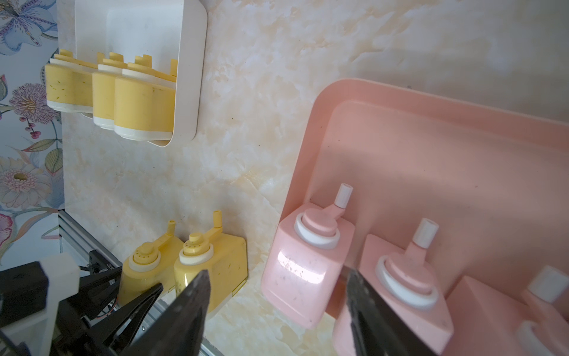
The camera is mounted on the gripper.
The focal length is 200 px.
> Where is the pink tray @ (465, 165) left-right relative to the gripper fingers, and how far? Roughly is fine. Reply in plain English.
In the left-right direction, the pink tray is displaced from the claw by 14 cm right.
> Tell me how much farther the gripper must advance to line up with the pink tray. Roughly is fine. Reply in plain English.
Depth-wise, along the approach, the pink tray lies in front of the fingers by 8 cm.
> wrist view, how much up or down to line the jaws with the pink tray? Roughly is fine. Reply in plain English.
In the eye-in-hand camera, the up/down gap between the gripper's aim and the pink tray is 2 cm up.
